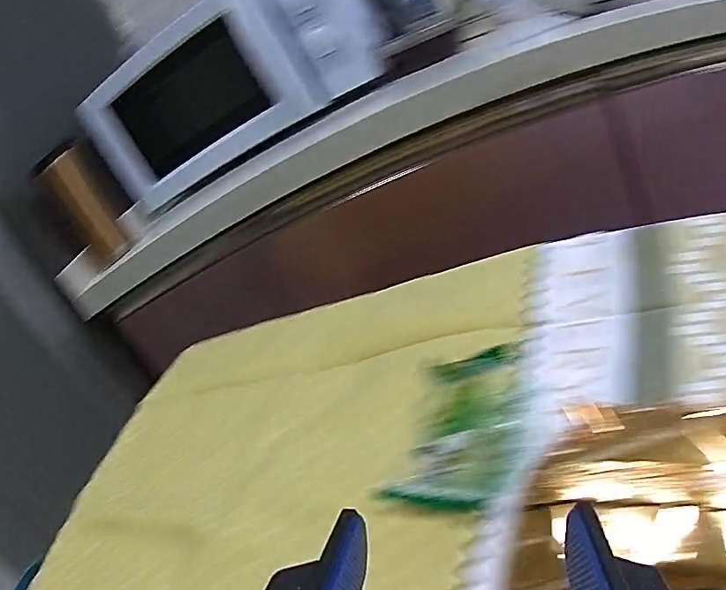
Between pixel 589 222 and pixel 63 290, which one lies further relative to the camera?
pixel 63 290

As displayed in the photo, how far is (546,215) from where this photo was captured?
0.584 meters

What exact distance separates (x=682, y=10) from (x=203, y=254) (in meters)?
0.628

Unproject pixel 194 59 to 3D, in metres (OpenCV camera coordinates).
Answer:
(-0.264, -0.360, 0.742)

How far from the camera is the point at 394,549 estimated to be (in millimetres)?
196

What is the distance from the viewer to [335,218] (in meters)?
0.634

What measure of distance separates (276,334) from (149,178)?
592 mm

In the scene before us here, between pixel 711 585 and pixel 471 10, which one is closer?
pixel 711 585

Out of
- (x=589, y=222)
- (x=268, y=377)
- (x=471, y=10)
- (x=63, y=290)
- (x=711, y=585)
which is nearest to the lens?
(x=711, y=585)

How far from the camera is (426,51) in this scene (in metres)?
0.740

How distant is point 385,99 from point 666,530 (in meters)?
0.580

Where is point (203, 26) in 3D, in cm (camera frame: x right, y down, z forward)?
(-24.5, -39.6, 70.5)

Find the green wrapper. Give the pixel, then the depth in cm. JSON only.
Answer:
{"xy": [468, 432], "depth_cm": 22.8}

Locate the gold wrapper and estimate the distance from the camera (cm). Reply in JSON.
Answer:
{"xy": [680, 485], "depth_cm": 12.9}

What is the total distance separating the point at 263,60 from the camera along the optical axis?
2.346ft

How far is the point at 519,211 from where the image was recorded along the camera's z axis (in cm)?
58.8

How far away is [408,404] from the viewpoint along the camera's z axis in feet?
0.862

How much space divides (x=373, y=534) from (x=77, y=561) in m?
0.256

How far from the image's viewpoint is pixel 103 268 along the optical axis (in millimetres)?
762
